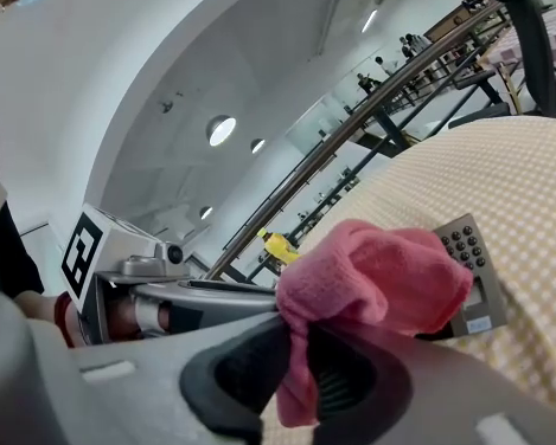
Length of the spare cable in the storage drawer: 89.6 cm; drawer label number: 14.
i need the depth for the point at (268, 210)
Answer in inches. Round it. about 47 in
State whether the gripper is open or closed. Closed on the cloth
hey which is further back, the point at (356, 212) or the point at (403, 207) the point at (356, 212)
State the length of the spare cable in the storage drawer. The spare cable in the storage drawer is 89.6 cm long.
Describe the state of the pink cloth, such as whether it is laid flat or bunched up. The pink cloth is bunched up and hanging down at one end.
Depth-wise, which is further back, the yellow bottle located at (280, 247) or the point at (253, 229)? the point at (253, 229)
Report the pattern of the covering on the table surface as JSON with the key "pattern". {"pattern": "checkered"}
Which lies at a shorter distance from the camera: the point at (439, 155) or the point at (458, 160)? the point at (458, 160)
